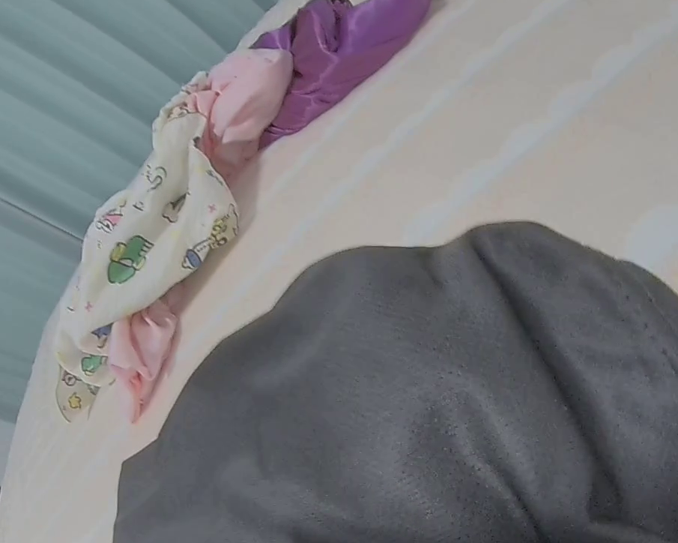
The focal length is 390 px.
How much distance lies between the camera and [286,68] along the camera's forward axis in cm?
32.8

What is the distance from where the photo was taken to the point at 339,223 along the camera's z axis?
0.224 meters

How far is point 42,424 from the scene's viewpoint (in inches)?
24.43

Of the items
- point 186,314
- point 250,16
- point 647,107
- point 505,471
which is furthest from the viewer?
point 250,16

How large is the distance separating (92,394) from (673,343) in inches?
20.88

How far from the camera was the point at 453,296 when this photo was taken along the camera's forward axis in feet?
0.356

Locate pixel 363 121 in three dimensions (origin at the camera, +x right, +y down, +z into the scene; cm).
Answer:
(1.7, -10.4, 27.0)

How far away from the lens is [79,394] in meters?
0.403

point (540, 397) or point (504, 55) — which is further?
point (504, 55)

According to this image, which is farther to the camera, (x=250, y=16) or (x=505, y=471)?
(x=250, y=16)

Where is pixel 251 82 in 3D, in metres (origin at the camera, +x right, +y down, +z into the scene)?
(-0.074, -0.166, 0.329)

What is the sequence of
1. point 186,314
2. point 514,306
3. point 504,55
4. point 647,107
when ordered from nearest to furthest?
point 514,306, point 647,107, point 504,55, point 186,314

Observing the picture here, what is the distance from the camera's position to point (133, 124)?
1.411 metres

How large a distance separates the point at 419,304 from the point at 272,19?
977 millimetres

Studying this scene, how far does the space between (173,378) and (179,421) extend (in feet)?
0.345

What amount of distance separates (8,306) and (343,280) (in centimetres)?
223.4

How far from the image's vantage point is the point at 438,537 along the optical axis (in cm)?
7.7

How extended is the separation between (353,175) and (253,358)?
13.3 centimetres

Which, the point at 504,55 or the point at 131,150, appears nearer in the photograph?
the point at 504,55

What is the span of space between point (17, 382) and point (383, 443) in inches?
106.43

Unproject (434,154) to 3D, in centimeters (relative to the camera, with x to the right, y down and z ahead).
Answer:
(4.8, -6.1, 19.8)

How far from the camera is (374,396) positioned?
105mm

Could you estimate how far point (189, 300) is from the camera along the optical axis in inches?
12.68
